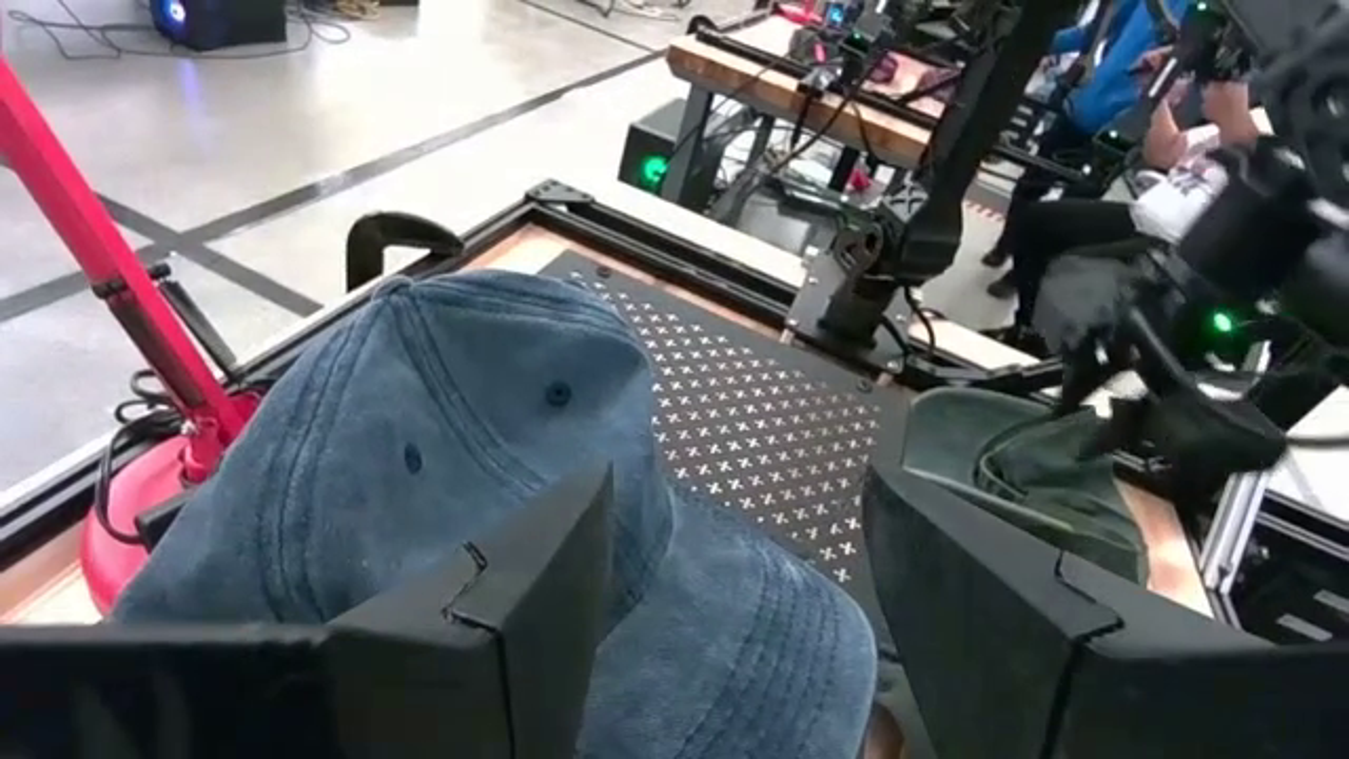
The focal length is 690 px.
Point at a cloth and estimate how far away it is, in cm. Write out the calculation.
Pixel: (985, 443)
Endpoints: (918, 399), (1126, 506)
Span in pixels = √((1126 − 918)² + (506 − 399)²) = 234 px
Actual span ≈ 20.3 cm
Distance from the camera = focal length × actual span ÷ span in pixels = 690 × 20.3 ÷ 234 = 59.9 cm
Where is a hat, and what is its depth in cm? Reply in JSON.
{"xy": [471, 388], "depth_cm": 23.0}
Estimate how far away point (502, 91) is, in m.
3.29
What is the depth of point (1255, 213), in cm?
36.2
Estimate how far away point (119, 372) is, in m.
1.47
